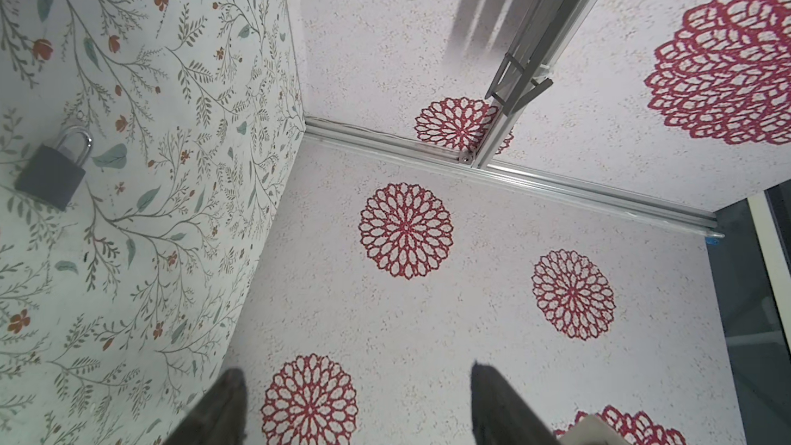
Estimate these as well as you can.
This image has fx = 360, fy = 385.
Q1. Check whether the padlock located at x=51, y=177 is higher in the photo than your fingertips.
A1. yes

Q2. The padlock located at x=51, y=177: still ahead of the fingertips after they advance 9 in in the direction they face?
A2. no

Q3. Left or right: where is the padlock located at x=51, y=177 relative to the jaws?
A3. left

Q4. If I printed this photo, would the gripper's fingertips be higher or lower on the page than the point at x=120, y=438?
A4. higher

